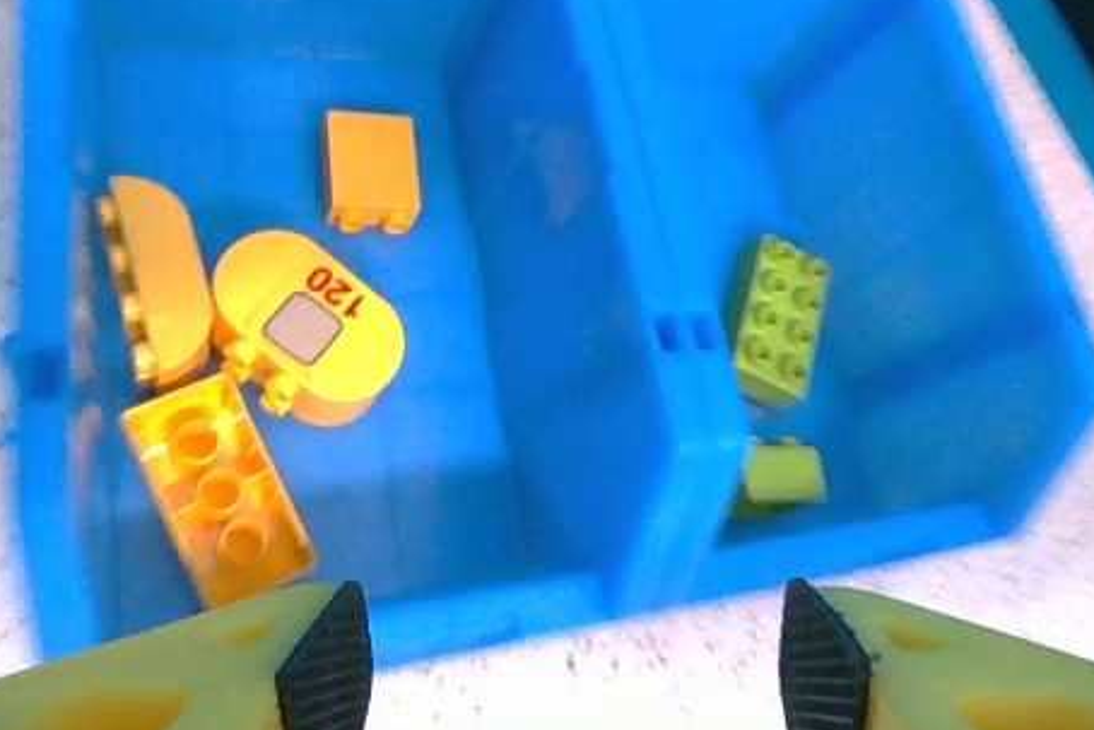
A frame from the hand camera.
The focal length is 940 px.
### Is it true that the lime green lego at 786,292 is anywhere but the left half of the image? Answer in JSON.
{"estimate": "yes"}

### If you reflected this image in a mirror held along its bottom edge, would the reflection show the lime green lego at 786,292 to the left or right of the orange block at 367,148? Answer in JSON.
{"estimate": "right"}

